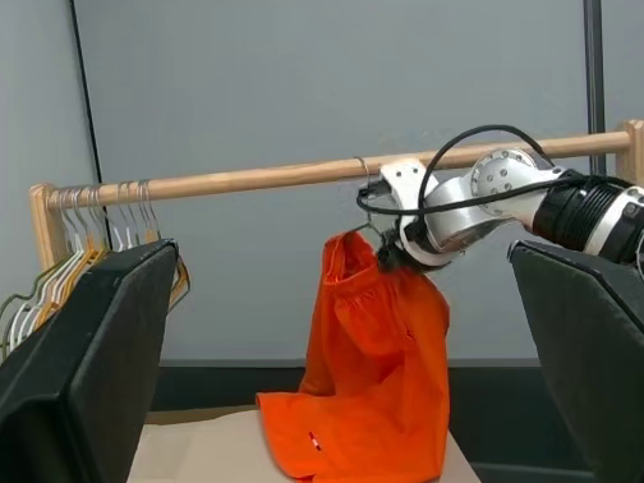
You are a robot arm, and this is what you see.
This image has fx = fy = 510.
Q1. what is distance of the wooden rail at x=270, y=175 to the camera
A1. approx. 0.647 m

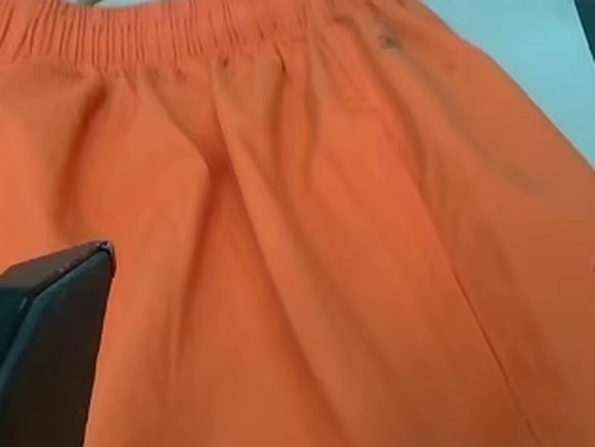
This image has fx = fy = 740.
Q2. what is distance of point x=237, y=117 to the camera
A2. approx. 0.234 m

